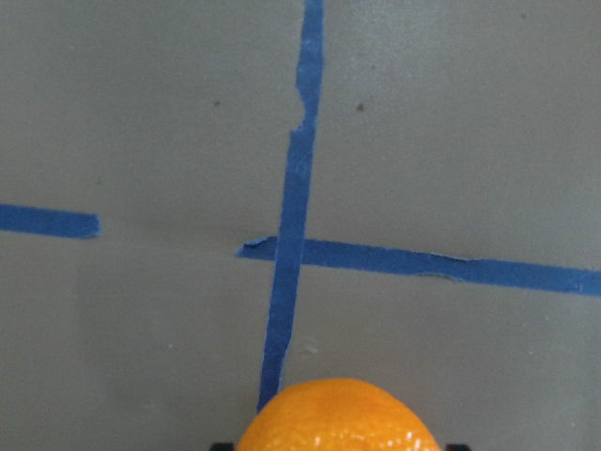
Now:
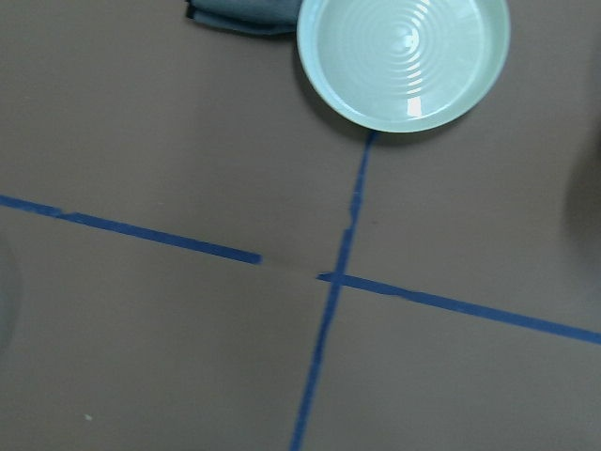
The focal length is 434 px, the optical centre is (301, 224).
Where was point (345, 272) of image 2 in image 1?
[306, 235]
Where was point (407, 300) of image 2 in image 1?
[454, 281]
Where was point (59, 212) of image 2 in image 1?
out of view
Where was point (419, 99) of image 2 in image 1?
out of view
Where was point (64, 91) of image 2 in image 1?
out of view
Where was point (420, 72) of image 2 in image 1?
out of view
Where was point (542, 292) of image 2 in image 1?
out of view
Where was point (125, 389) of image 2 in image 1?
out of view
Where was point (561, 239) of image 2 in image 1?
out of view
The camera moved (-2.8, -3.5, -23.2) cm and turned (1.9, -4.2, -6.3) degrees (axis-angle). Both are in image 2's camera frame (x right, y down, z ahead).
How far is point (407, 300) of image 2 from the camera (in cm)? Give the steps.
Match in image 1: (454, 281)
Lens distortion: small
With the camera's turn undone = (454, 281) rotated by (-1.9, 4.2, 6.3) degrees = (483, 316)
Disparity in x = 483 - 407 = 76 px
Pixels from centre = 483 - 301 = 182 px
Depth = (focal length × move right - pixels from centre × move ahead) / disparity = (434 × (-2.8) - 182 × (-23.2)) / 76 = (-1215.2 - (-4222.4)) / 76 = 3007.2 / 76 = 39.6 cm
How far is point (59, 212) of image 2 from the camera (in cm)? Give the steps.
Match in image 1: out of view, so can't triangulate
Depth ≈ 41.1 cm
